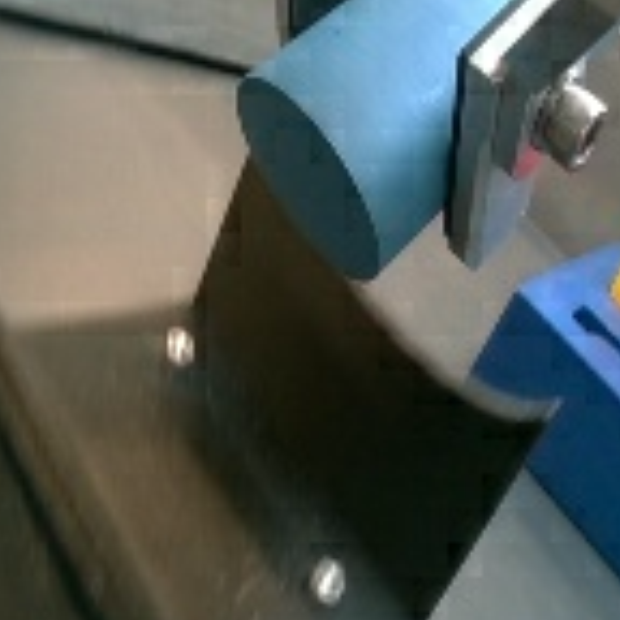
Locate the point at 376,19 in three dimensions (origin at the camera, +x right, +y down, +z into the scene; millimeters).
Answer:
(13, -41, 124)

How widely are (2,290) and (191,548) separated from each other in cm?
9.1

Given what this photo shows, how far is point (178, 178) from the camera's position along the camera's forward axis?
323 millimetres

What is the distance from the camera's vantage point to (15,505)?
0.574 ft

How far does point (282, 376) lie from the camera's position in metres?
0.230

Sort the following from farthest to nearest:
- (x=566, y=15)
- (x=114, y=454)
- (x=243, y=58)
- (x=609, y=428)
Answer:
(x=243, y=58), (x=609, y=428), (x=114, y=454), (x=566, y=15)

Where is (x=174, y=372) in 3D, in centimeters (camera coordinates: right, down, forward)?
(-4.3, 1.5, 22.3)

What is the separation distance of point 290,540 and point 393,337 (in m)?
0.054

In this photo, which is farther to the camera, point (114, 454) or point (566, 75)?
point (114, 454)

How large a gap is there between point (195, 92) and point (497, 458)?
0.277 metres

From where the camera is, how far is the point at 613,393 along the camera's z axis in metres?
0.286

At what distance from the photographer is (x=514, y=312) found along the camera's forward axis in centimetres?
30.9

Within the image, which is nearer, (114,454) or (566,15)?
(566,15)

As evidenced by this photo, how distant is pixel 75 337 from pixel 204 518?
6.0cm

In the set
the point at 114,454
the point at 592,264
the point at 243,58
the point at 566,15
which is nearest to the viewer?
the point at 566,15

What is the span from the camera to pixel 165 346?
22.9 cm

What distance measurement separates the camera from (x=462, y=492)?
0.191 meters

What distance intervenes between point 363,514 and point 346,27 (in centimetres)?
12.5

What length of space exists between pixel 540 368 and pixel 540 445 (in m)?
0.028

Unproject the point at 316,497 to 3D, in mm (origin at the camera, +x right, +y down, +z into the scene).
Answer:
(2, 45, 219)

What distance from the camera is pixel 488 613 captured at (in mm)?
236

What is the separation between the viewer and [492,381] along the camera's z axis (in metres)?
0.319

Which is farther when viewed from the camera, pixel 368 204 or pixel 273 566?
pixel 273 566
